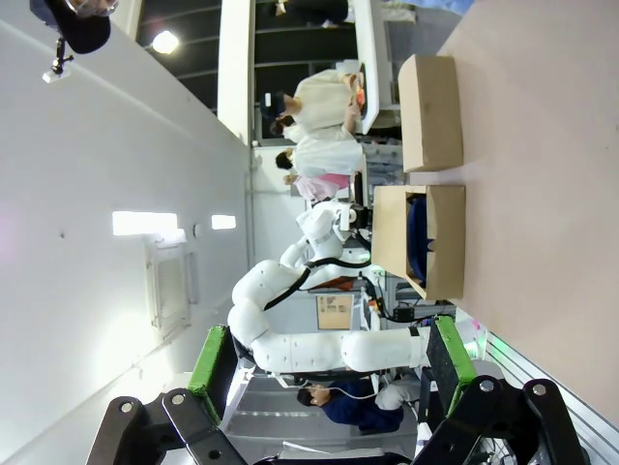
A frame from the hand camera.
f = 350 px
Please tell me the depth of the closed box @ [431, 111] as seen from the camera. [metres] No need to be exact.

Close to 0.7 m.

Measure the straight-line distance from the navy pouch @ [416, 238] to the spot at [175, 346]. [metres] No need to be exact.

approx 2.9 m

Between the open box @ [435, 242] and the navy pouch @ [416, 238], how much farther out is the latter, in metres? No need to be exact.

That's about 0.1 m.

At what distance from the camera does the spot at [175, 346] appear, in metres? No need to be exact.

Looks like 3.0 m.

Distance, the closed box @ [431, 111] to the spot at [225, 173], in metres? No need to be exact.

Approximately 4.5 m.

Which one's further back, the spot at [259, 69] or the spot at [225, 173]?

It would be the spot at [259, 69].

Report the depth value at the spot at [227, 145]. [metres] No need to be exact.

Depth: 5.0 m.

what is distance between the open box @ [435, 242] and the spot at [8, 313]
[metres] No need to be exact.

Roughly 1.8 m.

